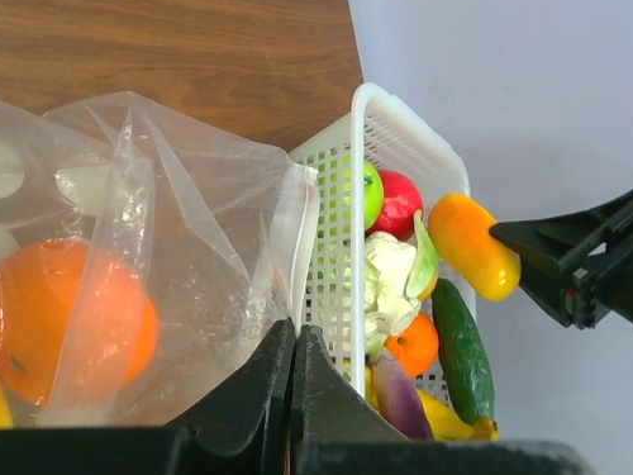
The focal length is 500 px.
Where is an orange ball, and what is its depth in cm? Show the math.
Position in the image: (25, 299)
Edge pixels: (8, 258), (120, 386)
Span in pixels = sqrt((120 - 8)^2 + (386 - 258)^2) = 170 px
Real span ≈ 8.0 cm
Distance from the camera = focal length * real span / span in pixels = 500 * 8.0 / 170 = 23.5 cm
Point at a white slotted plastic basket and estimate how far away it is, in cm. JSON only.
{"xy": [382, 133], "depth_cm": 43.3}
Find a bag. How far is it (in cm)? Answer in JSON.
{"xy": [112, 247], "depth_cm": 24.6}
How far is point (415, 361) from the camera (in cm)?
48.9
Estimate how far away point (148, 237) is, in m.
0.266
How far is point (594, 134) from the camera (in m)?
0.539
